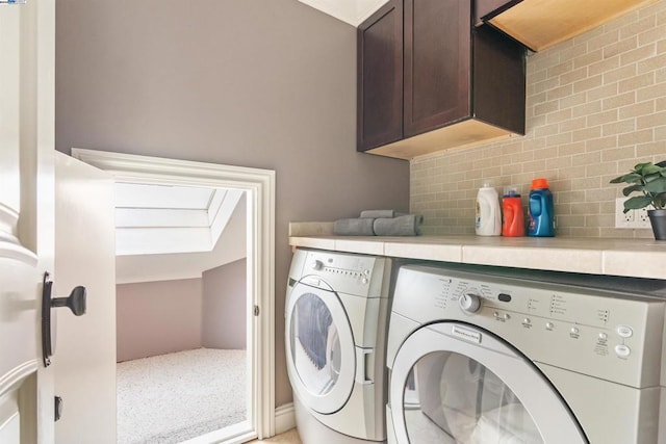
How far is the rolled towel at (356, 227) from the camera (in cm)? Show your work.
Edge pixels: (333, 226), (372, 226)
Physical size ≈ 21.8 cm
Apparent size = 372 - 333 = 39 px
Focal length ≈ 330 px
Distance from the camera = focal length × physical size / apparent size = 330 × 21.8 / 39 = 184.5 cm
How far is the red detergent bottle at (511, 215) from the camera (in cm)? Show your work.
Edge pixels: (513, 187), (513, 237)
Physical size ≈ 25.6 cm
Apparent size = 237 - 187 = 50 px
Distance from the camera = focal length × physical size / apparent size = 330 × 25.6 / 50 = 169.0 cm
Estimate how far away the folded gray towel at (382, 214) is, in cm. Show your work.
Edge pixels: (359, 214), (406, 214)
Physical size ≈ 25.9 cm
Apparent size = 406 - 359 = 47 px
Distance from the camera = focal length × physical size / apparent size = 330 × 25.9 / 47 = 181.9 cm
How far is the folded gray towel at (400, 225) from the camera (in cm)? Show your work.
Edge pixels: (372, 225), (420, 225)
Physical size ≈ 24.7 cm
Apparent size = 420 - 372 = 48 px
Distance from the camera = focal length × physical size / apparent size = 330 × 24.7 / 48 = 169.8 cm
